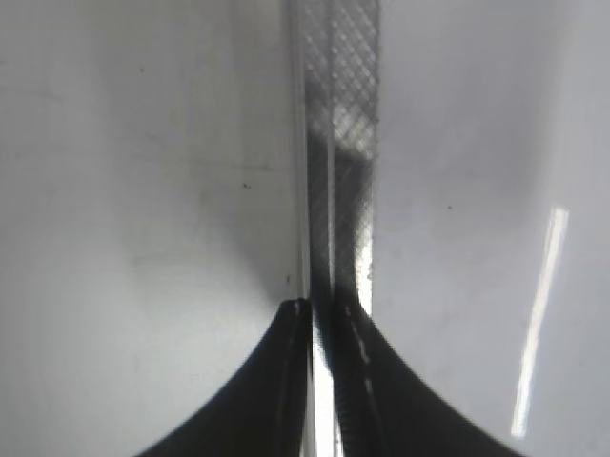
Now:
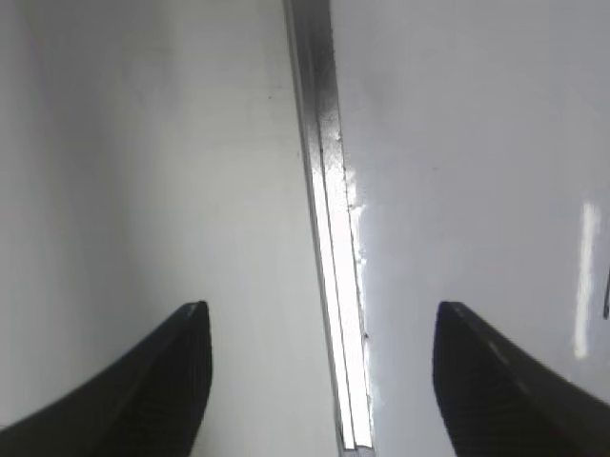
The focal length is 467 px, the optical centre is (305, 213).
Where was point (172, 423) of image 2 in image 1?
on the gripper
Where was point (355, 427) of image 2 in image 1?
out of view
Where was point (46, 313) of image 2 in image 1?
out of view
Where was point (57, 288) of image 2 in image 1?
out of view
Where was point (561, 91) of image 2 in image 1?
out of view
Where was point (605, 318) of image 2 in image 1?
out of view
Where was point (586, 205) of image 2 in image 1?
out of view
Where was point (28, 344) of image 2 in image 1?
out of view
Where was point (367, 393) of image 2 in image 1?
out of view
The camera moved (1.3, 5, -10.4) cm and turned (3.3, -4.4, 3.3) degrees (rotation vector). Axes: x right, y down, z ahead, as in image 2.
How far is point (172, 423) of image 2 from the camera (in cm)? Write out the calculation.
Match in image 1: it moves with the camera, so can't triangulate
Depth ~ 9.4 cm
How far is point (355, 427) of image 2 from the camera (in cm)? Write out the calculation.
Match in image 1: out of view, so can't triangulate
Depth ~ 28.8 cm
